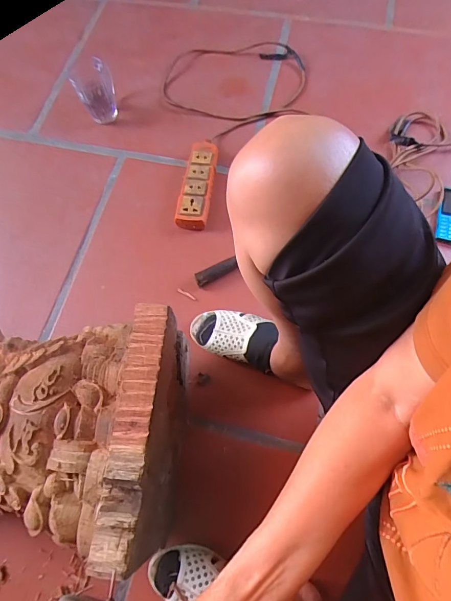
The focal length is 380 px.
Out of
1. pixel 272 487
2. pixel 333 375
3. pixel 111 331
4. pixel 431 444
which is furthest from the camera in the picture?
pixel 272 487

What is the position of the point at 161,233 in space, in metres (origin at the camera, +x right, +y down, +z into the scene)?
(-0.133, -0.139, 0.778)

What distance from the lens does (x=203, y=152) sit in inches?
31.46

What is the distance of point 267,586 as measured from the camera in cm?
29.4

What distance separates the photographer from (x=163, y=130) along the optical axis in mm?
928

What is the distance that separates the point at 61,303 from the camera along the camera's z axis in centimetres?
72.4

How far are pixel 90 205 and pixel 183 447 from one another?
0.534 m

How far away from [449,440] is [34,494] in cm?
42.0

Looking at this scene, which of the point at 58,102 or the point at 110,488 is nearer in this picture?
the point at 110,488

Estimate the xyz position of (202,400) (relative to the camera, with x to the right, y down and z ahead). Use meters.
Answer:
(-0.038, 0.170, 0.633)

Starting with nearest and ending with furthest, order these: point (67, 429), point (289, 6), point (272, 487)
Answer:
point (67, 429) → point (272, 487) → point (289, 6)

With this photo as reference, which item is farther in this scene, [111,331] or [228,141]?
[228,141]

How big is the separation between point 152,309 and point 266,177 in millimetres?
263

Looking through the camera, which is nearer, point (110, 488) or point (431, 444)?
point (431, 444)

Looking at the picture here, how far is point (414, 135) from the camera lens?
2.660ft

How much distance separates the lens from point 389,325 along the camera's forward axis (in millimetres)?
307

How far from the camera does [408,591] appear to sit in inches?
11.26

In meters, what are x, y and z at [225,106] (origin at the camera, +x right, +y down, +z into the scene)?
(-0.001, -0.458, 0.884)

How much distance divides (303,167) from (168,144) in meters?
0.777

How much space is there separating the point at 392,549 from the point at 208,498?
339 mm

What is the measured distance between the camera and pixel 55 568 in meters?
0.561

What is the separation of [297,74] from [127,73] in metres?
0.496

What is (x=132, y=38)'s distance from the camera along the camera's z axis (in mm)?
1034
